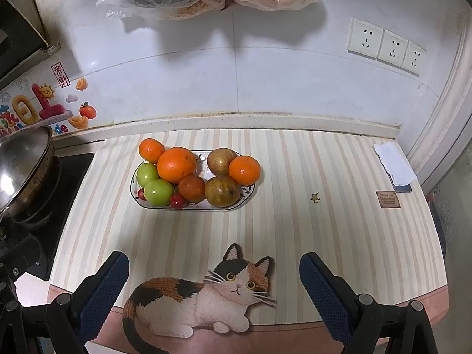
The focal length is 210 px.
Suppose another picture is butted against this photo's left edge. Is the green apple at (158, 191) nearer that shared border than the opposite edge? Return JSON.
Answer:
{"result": "yes"}
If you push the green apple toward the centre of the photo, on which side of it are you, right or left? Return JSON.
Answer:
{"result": "left"}
